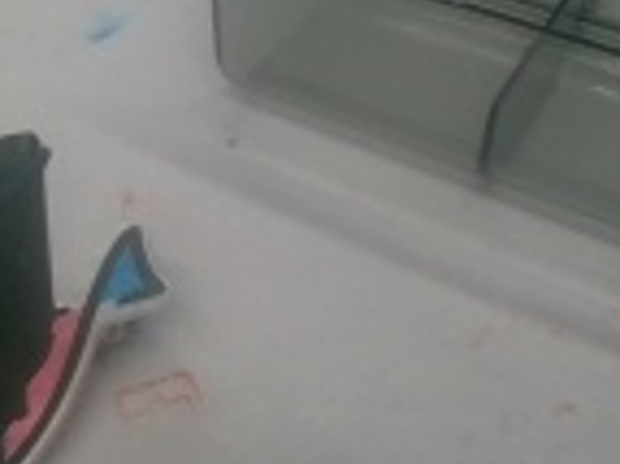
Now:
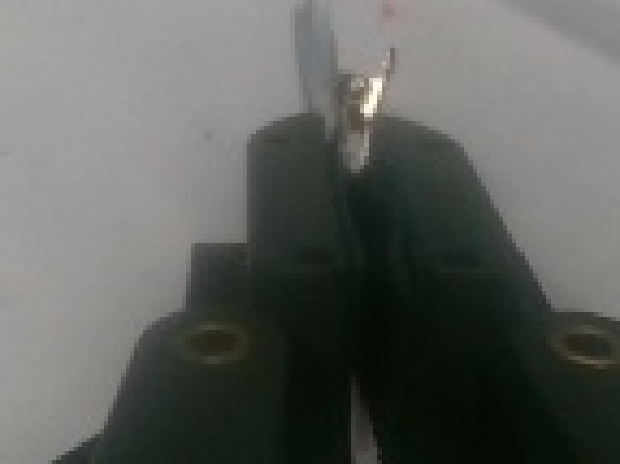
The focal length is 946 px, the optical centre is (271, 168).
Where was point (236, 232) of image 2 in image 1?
hidden
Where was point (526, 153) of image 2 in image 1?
[240, 300]
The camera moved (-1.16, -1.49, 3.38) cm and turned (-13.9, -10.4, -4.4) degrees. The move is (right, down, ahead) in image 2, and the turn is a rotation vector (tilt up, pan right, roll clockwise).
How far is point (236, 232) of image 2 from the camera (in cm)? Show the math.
Same point in image 1: hidden, so can't triangulate
Estimated depth ≈ 13.3 cm
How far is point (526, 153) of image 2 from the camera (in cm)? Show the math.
Same point in image 1: (240, 300)
Lens distortion: small
With the camera's turn undone = (240, 300) rotated by (13.9, 10.4, 4.4) degrees = (412, 73)
Disparity in x = 412 − 526 = -114 px
Pixels from centre = 412 − 271 = 141 px
Depth = (focal length × move right − pixels from centre × move ahead) / disparity = (946 × (-1.16) − 141 × 3.38) / (-114) = (-1097.36 − 476.58) / (-114) = -1573.94 / (-114) = 13.8 cm
